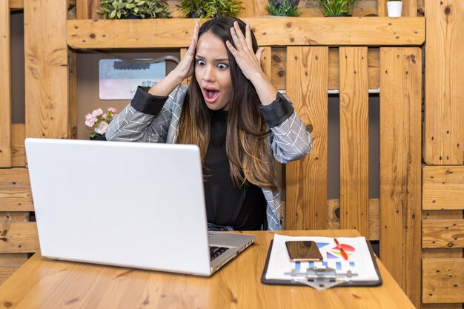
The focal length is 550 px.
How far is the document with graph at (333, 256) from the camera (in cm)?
122.8
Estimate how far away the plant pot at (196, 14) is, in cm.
255.3
